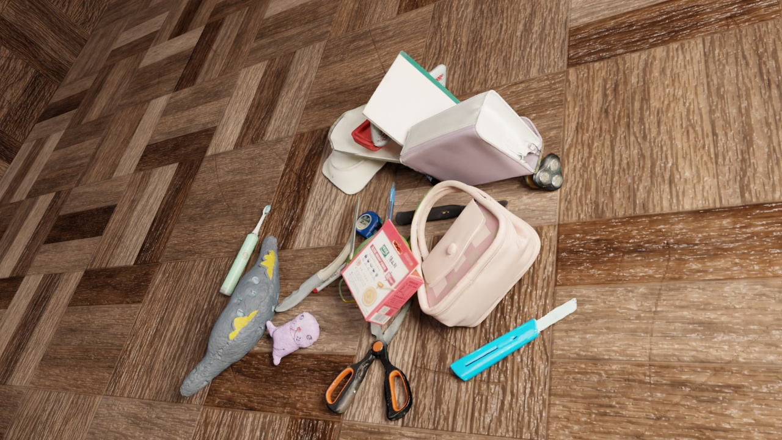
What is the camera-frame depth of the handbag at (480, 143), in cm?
93.4
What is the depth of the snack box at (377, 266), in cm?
89.1
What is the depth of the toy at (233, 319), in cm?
109.2
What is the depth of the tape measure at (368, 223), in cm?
108.4
